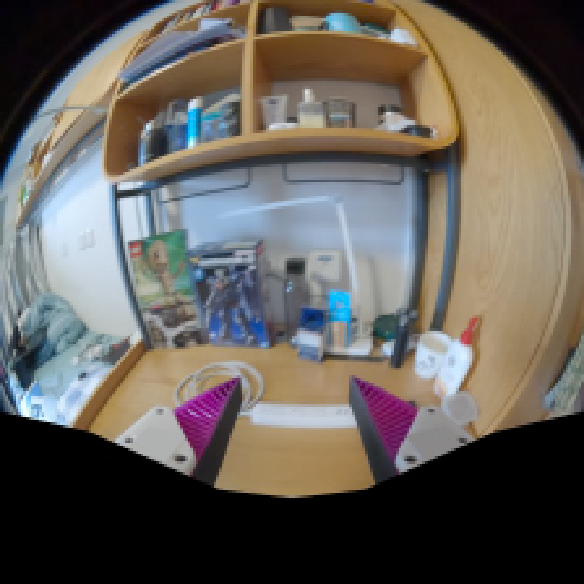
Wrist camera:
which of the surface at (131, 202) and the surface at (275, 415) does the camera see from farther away surface at (131, 202)
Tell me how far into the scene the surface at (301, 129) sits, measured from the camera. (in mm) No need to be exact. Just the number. 326
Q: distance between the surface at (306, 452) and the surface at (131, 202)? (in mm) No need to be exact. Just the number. 978
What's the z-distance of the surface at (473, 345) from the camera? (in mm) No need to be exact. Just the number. 369
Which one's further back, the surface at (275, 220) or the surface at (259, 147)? surface at (275, 220)
